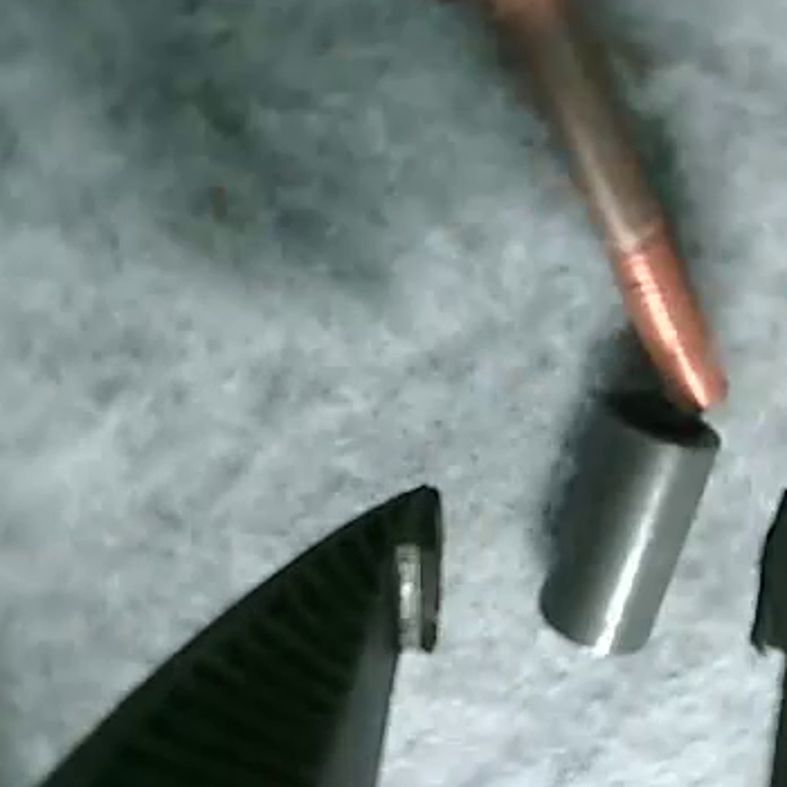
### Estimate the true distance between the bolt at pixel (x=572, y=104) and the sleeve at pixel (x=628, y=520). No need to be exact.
2 in

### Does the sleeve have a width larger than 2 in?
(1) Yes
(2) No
(2) No

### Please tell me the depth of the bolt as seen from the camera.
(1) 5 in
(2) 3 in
(1) 5 in

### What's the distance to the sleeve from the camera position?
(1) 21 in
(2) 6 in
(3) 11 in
(2) 6 in

